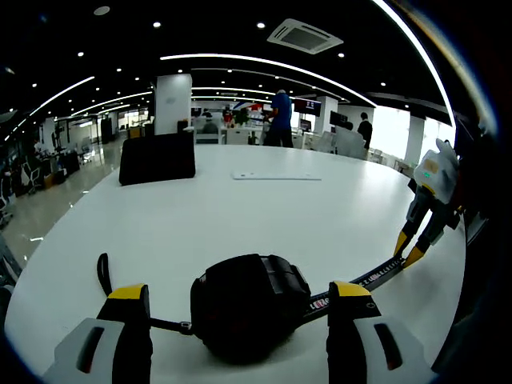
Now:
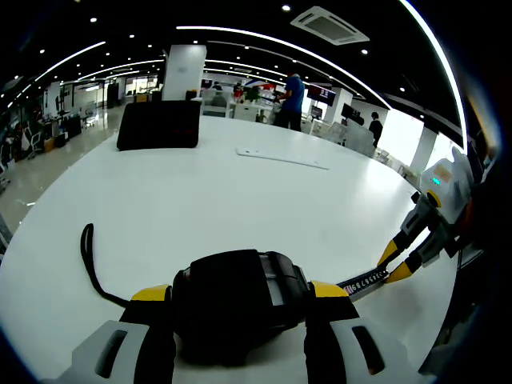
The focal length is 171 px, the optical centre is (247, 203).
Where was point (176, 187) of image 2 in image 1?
[180, 217]
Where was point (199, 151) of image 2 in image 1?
[197, 180]
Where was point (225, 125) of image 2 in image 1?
[219, 152]
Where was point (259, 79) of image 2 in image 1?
[246, 101]
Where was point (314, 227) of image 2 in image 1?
[317, 237]
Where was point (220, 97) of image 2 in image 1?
[211, 123]
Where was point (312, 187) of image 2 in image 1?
[310, 199]
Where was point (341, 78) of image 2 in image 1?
[324, 87]
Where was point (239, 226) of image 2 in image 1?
[245, 246]
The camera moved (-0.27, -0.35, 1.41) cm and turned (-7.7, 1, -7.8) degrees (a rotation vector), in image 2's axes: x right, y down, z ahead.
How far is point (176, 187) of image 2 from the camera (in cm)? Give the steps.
In image 1: (180, 217)
Lens distortion: small
With the camera's turn undone = (180, 217) rotated by (7.7, -1, 7.8) degrees = (177, 185)
Parallax in y = 185 - 187 = -2 px, too small to triangulate
Estimated depth ≈ 25.8 cm
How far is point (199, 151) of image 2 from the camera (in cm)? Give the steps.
In image 1: (197, 180)
Lens distortion: small
With the camera's turn undone = (197, 180) rotated by (7.7, -1, 7.8) degrees = (197, 149)
Parallax in x = 197 - 199 = -2 px, too small to triangulate
Estimated depth ≈ 39.8 cm
